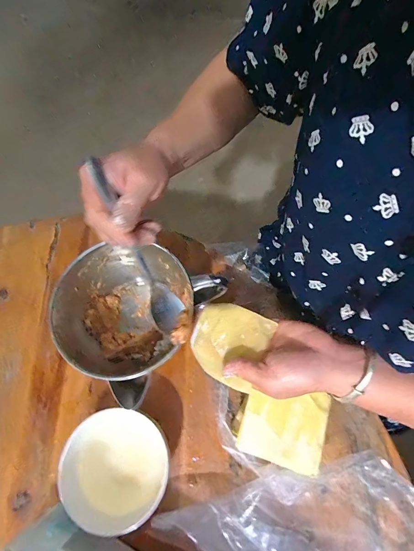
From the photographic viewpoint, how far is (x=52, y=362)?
38.8 cm

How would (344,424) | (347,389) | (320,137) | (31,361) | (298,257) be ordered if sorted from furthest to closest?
(31,361), (344,424), (298,257), (347,389), (320,137)

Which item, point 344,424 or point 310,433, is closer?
point 310,433

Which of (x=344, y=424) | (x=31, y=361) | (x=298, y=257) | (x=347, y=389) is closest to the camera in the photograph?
(x=347, y=389)

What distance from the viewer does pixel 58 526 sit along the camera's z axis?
27.9 centimetres

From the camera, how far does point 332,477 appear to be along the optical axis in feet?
1.082

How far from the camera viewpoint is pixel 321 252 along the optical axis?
23.6 cm

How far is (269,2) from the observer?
26.2 centimetres

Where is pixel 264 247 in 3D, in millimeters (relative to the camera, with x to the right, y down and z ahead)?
(89, -43, 432)

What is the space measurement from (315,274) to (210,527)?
0.960 feet

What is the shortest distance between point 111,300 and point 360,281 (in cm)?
32.5

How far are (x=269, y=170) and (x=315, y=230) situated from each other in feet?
4.034

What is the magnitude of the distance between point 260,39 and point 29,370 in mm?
487

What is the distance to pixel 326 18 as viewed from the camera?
20.7cm

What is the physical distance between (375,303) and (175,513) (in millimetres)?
310

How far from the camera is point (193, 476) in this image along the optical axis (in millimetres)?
342

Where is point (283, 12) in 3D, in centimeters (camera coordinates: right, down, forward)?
(6.5, -22.5, 23.9)

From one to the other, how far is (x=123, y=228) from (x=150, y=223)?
5.0 centimetres

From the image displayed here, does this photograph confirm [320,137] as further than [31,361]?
No

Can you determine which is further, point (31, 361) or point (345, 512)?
point (31, 361)

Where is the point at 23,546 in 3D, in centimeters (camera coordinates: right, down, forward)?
(-17.0, 25.1, 25.9)

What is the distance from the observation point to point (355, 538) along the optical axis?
1.017ft

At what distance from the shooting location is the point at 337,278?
0.800ft
